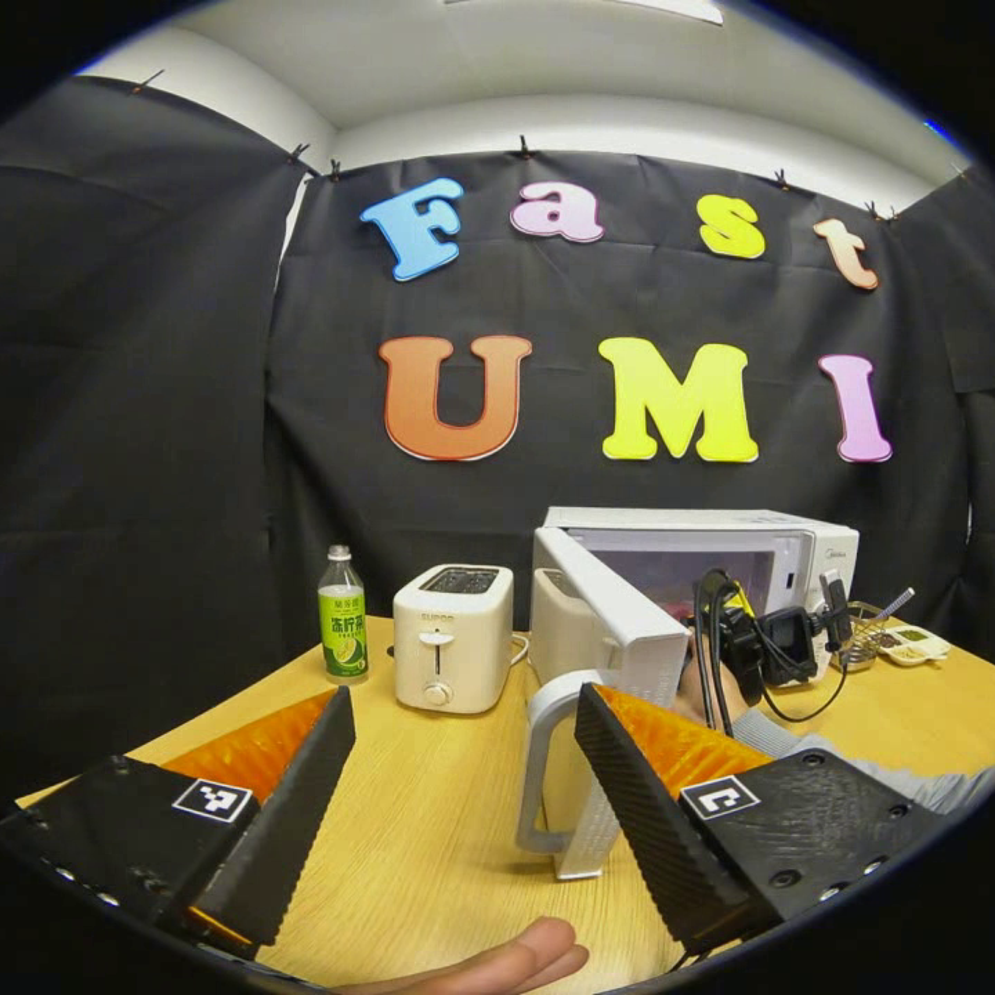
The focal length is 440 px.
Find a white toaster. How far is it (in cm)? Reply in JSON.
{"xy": [453, 603], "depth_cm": 44.8}
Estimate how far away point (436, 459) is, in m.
0.898
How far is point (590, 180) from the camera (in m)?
0.845
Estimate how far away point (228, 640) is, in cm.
77.0
